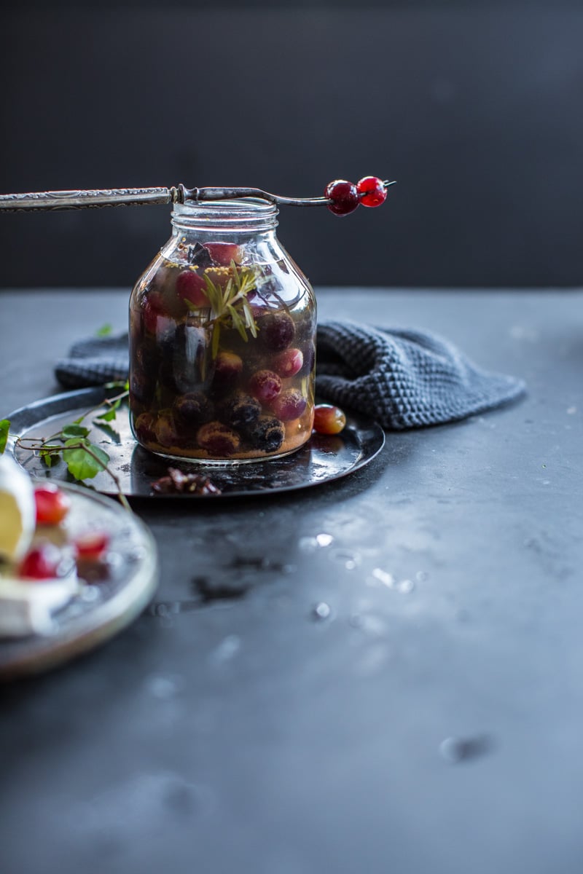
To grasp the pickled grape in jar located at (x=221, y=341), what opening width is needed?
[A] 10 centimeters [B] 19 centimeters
[A] 10 centimeters
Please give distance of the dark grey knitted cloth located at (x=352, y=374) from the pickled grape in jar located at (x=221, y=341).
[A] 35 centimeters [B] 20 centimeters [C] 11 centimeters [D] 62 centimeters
[B] 20 centimeters
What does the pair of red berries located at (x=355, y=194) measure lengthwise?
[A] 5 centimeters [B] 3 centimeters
[B] 3 centimeters
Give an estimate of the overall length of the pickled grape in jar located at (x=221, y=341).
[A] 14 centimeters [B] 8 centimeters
[A] 14 centimeters
